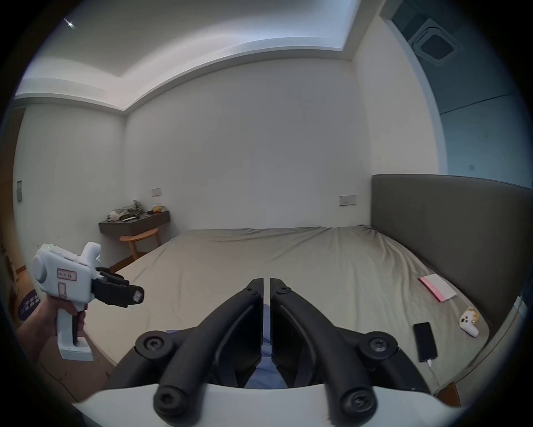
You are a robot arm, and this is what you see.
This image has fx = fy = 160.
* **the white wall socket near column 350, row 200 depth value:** 138 centimetres
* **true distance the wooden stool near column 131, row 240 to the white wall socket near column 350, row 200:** 211 centimetres
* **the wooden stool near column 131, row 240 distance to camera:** 109 centimetres
